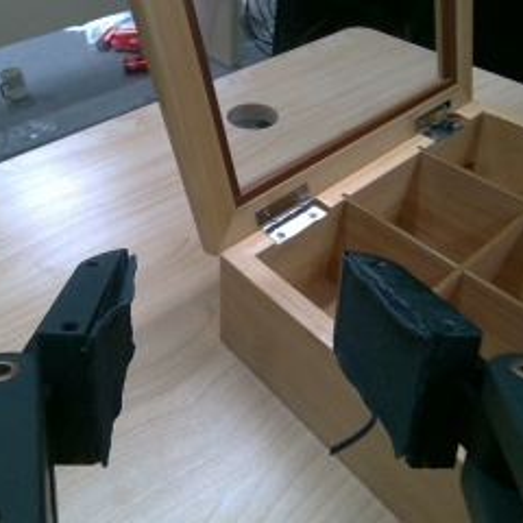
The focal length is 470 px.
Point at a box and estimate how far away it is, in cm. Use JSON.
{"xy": [343, 155], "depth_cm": 26.4}
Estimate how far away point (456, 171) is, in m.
0.270
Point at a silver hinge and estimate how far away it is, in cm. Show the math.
Location: (295, 212)
Opposite edges: (282, 199), (300, 229)
Span in pixels = √((300 − 282)² + (229 − 199)²) = 35 px
Actual span ≈ 1.8 cm
Distance = focal length × actual span / span in pixels = 470 × 1.8 / 35 = 24.2 cm
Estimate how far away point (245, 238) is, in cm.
23.7
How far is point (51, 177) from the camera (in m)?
0.405
